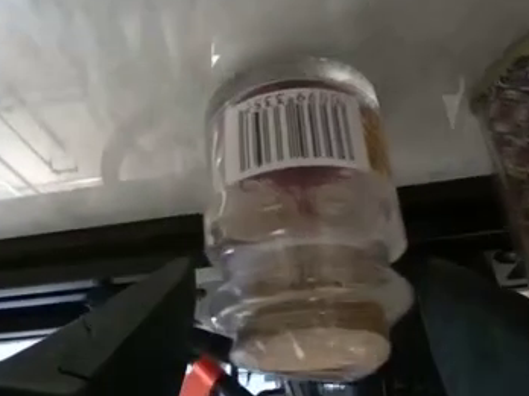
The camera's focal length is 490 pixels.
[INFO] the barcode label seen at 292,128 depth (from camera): 94 mm
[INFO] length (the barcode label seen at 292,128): 27 mm
